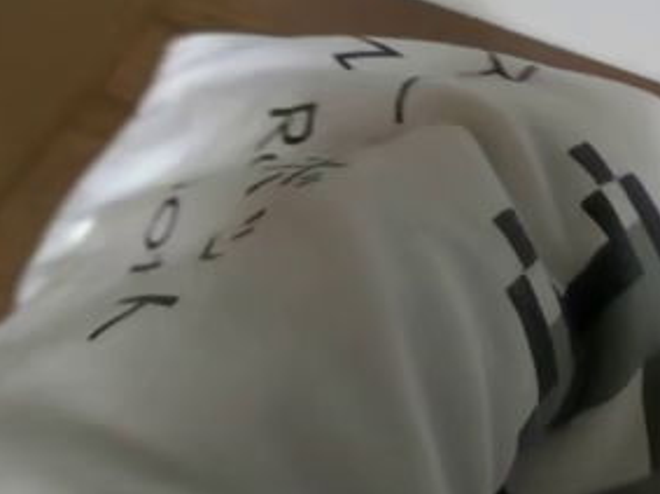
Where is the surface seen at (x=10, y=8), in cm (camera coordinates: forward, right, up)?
(34.0, -13.6, 10.3)

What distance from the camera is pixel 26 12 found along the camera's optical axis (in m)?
0.350

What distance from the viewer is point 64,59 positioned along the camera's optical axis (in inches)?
15.13

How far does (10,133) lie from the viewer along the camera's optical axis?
1.216 feet

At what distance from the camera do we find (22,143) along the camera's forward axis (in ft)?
1.247

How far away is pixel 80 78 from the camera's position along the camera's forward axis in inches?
15.79

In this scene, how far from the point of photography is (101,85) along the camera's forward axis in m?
0.415

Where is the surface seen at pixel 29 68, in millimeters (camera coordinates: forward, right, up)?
(365, -137, 82)

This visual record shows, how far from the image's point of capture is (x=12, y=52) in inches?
13.87

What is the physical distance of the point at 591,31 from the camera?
0.387 m
